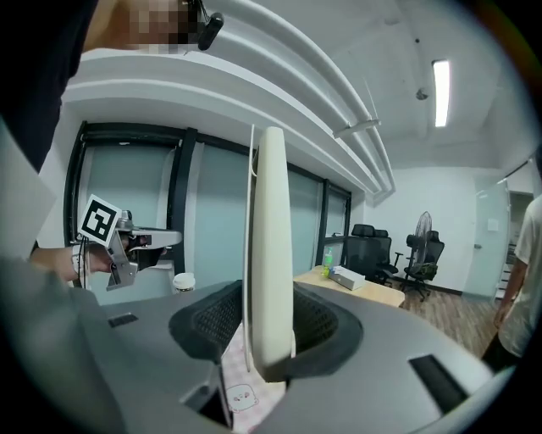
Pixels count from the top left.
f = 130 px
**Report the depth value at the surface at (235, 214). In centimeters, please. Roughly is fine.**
Approximately 107 cm.

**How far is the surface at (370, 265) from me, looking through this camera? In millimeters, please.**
It's about 1379 mm away.

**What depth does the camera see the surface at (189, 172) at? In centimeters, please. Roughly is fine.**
82 cm or so.

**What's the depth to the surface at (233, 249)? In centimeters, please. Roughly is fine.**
That's 108 cm.

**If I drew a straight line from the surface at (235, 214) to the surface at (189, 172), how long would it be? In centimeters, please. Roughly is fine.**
Approximately 49 cm.

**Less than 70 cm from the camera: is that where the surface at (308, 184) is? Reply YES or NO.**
NO

